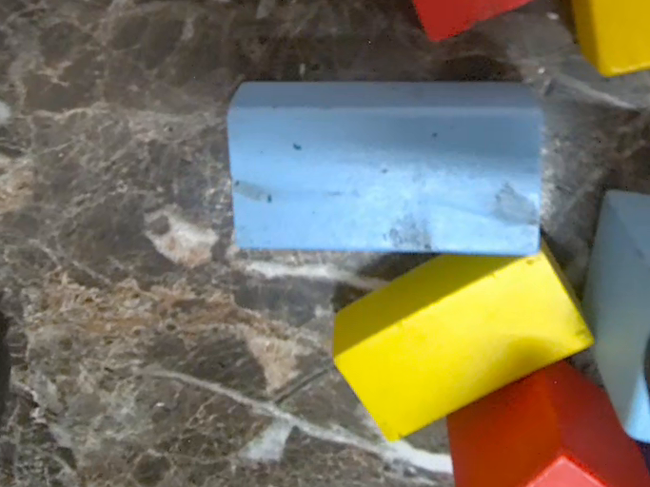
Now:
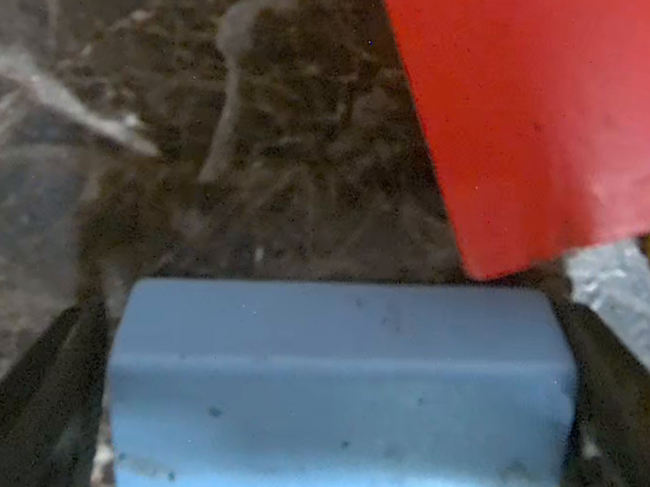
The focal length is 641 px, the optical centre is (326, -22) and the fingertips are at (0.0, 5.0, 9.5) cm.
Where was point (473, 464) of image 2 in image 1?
[475, 187]
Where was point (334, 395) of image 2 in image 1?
[375, 132]
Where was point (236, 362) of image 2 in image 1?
[309, 111]
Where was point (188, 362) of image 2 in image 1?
[279, 111]
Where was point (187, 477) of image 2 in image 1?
[279, 198]
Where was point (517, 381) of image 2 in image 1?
[499, 121]
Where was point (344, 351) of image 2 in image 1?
[380, 103]
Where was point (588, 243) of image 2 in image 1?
[508, 9]
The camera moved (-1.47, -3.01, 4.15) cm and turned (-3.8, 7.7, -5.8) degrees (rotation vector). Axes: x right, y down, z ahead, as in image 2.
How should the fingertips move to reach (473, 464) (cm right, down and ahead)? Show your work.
Match in image 1: (475, 187)
Lens distortion: small
With the camera's turn undone = (475, 187) rotated by (3.8, -7.7, 5.8) degrees = (366, 146)
Parallax in y = 146 - 464 = -318 px
Pixels from centre = 146 - (-22) = 168 px
Depth = (focal length * move down - pixels from centre * move ahead) / parallax = (641 * (-3.01) - 168 * 4.15) / (-318) = (-1929.41 - 697.2) / (-318) = -2626.61 / (-318) = 8.3 cm
Right of the camera ≈ 1.9 cm
Down from the camera ≈ 5.9 cm
From the fingertips = (right, down, depth) - fingertips = (1.9, 5.9, 8.3) - (0.0, 5.0, 9.5) = (1.9, 0.9, -1.2) cm
Between the fingers? yes
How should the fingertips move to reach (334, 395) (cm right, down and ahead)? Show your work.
Match in image 1: (375, 132)
Lens distortion: small
With the camera's turn undone = (375, 132) rotated by (3.8, -7.7, 5.8) degrees = (275, 87)
Parallax in y = 87 - 395 = -308 px
Pixels from centre = 87 - (-22) = 109 px
Depth = (focal length * move down - pixels from centre * move ahead) / parallax = (641 * (-3.01) - 109 * 4.15) / (-308) = (-1929.41 - 452.35) / (-308) = -2381.76 / (-308) = 7.7 cm
Right of the camera ≈ 0.1 cm
Down from the camera ≈ 4.7 cm
From the fingertips = (right, down, depth) - fingertips = (0.1, 4.7, 7.7) - (0.0, 5.0, 9.5) = (0.1, -0.3, -1.8) cm
Between the fingers? maybe
